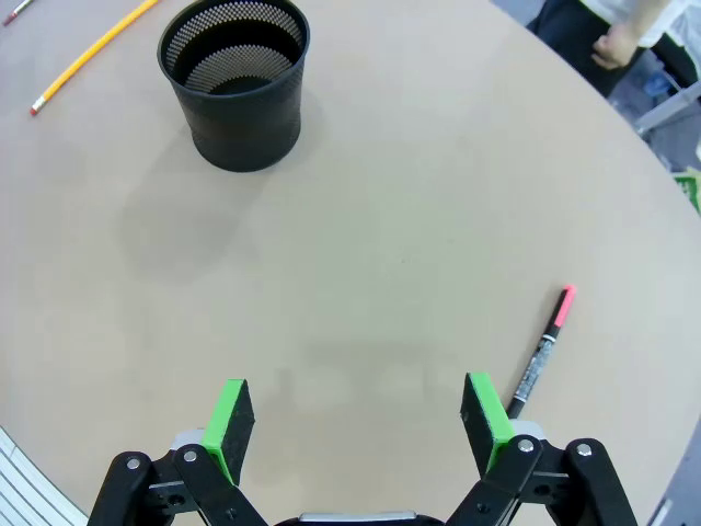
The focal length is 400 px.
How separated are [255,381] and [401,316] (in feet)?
0.359

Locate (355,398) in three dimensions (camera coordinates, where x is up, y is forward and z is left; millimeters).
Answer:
(-83, 262, -3)

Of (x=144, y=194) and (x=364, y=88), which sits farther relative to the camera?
(x=364, y=88)

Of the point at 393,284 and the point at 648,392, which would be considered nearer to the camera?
the point at 393,284

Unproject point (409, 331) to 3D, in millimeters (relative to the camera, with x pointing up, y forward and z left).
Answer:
(-38, 274, -40)

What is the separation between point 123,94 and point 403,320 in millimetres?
286

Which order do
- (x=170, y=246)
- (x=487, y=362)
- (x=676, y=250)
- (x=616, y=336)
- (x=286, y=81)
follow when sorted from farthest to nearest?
(x=676, y=250), (x=616, y=336), (x=487, y=362), (x=170, y=246), (x=286, y=81)

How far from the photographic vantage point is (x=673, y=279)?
0.325 meters

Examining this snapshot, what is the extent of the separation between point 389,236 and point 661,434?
0.355 meters

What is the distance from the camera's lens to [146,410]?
0.782 feet

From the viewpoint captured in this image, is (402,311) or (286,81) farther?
(402,311)

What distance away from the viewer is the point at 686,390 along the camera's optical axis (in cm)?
31.3

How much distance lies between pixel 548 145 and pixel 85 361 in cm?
41.7

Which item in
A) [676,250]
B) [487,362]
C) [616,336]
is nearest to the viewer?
[487,362]

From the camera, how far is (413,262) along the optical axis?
0.281 meters

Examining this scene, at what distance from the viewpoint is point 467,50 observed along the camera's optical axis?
1.042ft

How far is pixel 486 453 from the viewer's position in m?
0.104

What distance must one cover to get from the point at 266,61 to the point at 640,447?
18.77 inches

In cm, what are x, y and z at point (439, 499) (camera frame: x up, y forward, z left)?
(-16.7, 26.1, -6.6)

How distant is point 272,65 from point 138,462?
0.260m

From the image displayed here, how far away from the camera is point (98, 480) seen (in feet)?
0.733

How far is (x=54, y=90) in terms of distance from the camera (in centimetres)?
24.9

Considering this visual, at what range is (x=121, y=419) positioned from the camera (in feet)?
0.768
